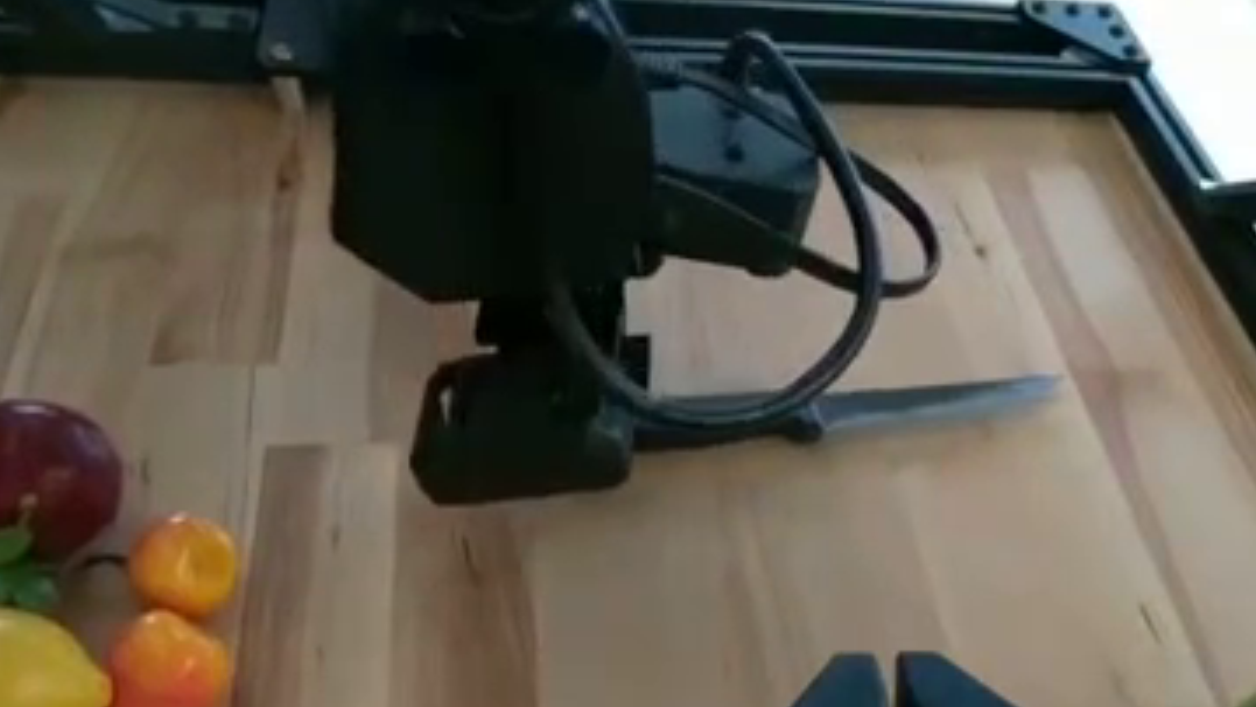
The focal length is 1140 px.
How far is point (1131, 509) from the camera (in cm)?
43.2
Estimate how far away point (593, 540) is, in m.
0.384
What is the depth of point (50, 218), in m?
0.439
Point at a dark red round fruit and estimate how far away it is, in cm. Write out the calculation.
Pixel: (22, 456)
Edge pixels: (5, 524), (59, 407)
Span in the image = sqrt((59 - 5)**2 + (524 - 407)**2) = 129 px
Actual span ~ 3.8 cm
Depth = focal length * actual span / span in the image = 1140 * 3.8 / 129 = 33.6 cm
